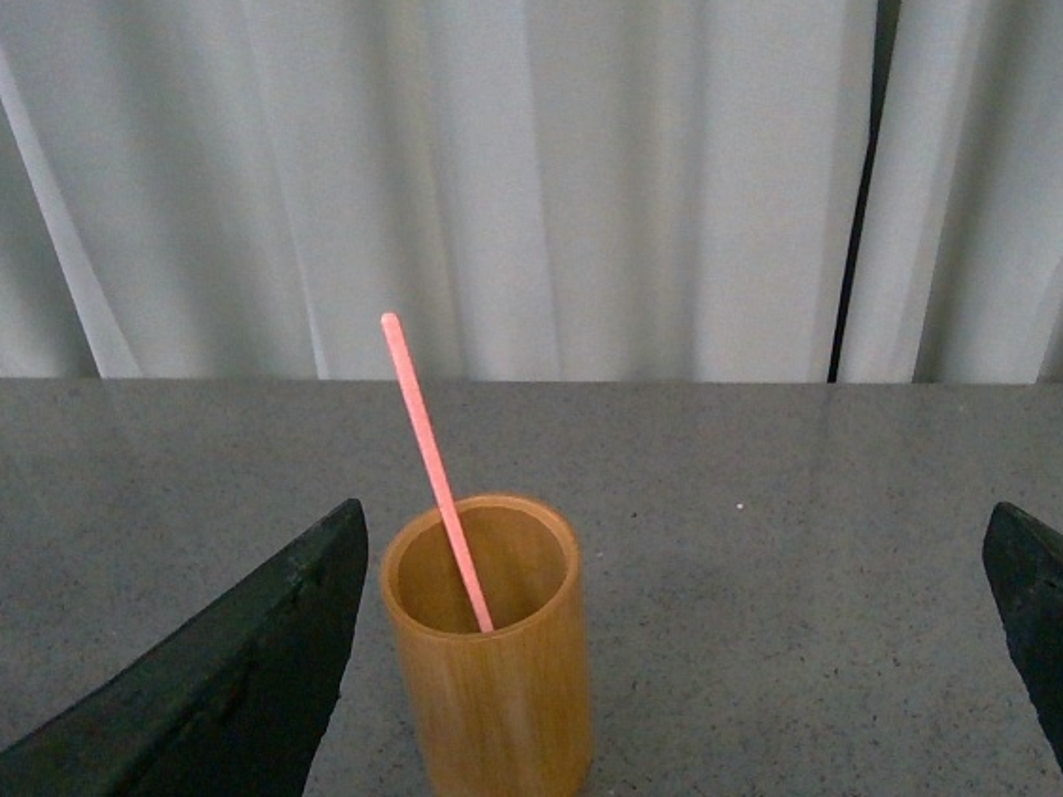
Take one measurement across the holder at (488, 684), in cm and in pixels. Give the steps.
Real span ≈ 6.8 cm
Opposite edges: (399, 653), (583, 641)
Span in pixels = √((583 − 399)² + (653 − 641)²) = 184 px
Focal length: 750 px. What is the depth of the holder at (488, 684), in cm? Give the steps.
Depth = focal length × real span ÷ span in pixels = 750 × 6.8 ÷ 184 = 27.7 cm
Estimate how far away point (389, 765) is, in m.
0.349
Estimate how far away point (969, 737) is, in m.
0.358
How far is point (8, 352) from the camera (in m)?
0.656
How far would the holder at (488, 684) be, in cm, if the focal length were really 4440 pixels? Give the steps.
Depth = focal length × real span ÷ span in pixels = 4440 × 6.8 ÷ 184 = 164.1 cm
